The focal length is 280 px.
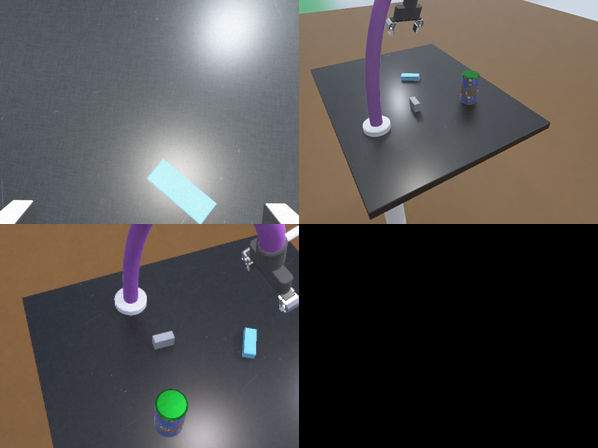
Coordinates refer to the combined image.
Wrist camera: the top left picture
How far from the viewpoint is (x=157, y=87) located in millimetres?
362

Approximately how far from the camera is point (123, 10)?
0.390m

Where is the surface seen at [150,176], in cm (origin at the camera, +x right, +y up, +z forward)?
(0.1, -7.5, 31.8)

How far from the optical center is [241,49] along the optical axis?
362 mm

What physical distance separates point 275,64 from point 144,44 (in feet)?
0.567

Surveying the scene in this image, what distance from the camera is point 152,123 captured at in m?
0.353

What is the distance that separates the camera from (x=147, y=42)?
0.377 m

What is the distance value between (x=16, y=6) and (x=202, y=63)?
286 millimetres

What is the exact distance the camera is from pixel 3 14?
0.408 metres

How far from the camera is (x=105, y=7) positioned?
39.4 cm

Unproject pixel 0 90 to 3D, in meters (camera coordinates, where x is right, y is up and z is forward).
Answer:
(-0.207, 0.030, 0.383)

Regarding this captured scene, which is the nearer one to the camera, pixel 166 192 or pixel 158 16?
pixel 166 192

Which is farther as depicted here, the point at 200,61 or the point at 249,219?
the point at 200,61

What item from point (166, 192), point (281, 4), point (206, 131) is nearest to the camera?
point (166, 192)

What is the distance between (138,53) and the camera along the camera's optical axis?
37.5cm

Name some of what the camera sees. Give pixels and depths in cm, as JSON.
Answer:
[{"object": "block", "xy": [181, 191], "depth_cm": 31.1}]

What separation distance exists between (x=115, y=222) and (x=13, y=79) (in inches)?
9.37

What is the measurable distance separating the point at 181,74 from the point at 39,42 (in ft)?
0.679
